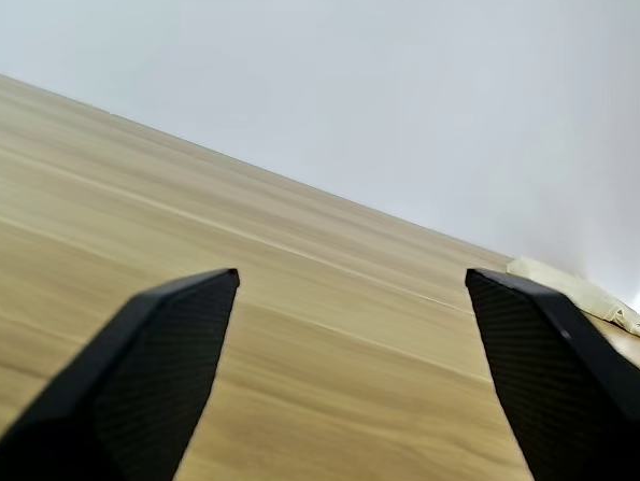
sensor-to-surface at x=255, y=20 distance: 21.3 inches
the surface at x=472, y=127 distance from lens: 23.5 inches
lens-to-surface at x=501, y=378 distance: 3.1 inches
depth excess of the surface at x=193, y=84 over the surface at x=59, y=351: 16.4 inches
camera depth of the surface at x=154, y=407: 2.3 inches
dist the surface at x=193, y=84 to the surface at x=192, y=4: 4.5 inches
